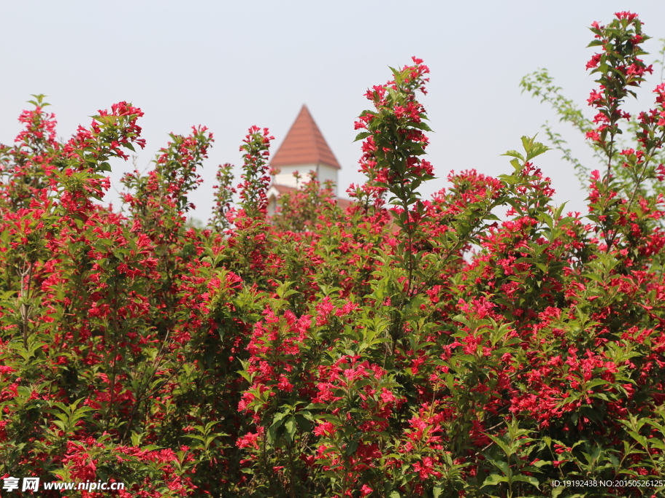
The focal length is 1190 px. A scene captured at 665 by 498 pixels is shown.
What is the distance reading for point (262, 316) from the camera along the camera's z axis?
10522 millimetres

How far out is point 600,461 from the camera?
884cm

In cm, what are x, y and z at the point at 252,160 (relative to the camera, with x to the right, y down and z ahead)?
(-92, -102, 1360)

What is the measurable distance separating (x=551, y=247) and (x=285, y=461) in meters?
3.00

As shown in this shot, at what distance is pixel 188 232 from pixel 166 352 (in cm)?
259

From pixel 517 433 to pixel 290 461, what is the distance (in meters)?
1.73

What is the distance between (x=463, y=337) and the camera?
8281mm

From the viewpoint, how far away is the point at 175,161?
14151 millimetres

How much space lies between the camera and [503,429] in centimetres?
967

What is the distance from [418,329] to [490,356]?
1.13 meters

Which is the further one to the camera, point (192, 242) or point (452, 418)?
point (192, 242)

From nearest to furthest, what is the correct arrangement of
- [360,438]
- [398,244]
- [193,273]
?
[360,438] < [398,244] < [193,273]

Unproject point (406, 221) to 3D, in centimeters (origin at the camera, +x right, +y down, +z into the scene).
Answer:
(56, -21, 904)

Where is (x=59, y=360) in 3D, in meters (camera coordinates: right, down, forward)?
(-2.28, 0.93, 9.94)

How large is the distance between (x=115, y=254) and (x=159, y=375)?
2258 millimetres

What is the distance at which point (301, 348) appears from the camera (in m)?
8.69

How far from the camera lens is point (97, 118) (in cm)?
1018

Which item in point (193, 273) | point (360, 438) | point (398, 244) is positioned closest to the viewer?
point (360, 438)

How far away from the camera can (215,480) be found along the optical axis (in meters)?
10.6

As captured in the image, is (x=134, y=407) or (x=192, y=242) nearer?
(x=134, y=407)

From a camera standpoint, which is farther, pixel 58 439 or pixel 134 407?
pixel 134 407

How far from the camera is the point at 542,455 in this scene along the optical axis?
30.7 ft

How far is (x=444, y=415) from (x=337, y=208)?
296 inches
